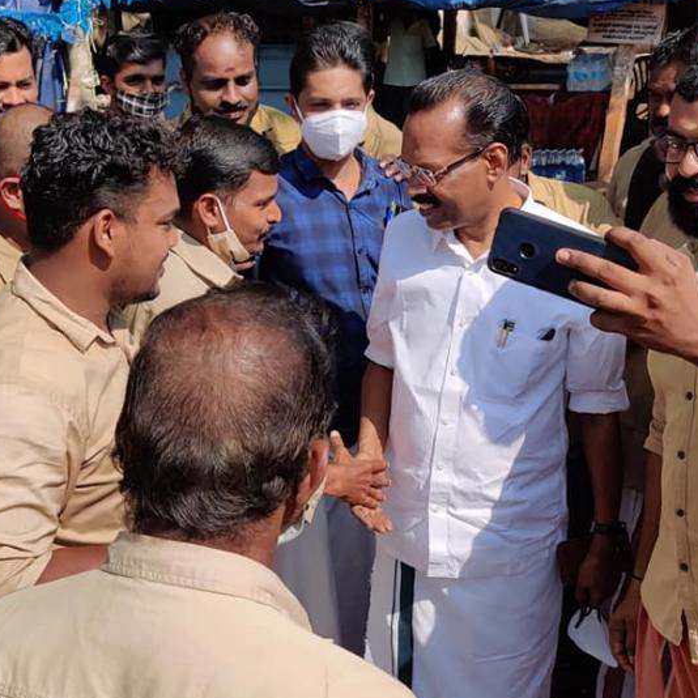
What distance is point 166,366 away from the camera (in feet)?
4.00

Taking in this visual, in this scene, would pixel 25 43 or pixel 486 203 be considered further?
pixel 25 43

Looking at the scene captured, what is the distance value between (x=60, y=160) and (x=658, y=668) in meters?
1.75

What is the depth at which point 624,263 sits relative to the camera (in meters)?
1.60

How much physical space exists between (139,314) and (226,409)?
146cm

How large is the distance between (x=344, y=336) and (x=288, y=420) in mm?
1932

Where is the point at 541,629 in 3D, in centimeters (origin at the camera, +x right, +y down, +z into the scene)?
(52, 76, 257)

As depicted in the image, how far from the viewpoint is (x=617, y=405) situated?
2.43m

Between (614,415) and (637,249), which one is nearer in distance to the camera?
(637,249)

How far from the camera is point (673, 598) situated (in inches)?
81.6

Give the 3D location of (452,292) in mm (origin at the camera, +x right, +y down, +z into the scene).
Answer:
(268, -147, 2463)

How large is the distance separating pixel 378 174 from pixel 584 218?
74 cm

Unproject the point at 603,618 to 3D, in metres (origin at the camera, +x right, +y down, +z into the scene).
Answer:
(0.72, 0.76, 2.69)

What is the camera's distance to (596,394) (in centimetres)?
243

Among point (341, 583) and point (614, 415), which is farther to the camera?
point (341, 583)

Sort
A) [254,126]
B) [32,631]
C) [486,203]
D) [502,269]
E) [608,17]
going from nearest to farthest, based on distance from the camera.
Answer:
[32,631], [502,269], [486,203], [254,126], [608,17]

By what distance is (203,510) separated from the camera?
1.16m

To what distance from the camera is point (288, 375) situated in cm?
123

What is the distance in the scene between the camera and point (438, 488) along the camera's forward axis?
2.47 metres

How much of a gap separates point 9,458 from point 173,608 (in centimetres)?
73

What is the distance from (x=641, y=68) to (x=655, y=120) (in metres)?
5.68

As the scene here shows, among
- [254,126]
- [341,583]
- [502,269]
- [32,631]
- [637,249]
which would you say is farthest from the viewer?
[254,126]

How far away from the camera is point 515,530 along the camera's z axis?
8.12 feet
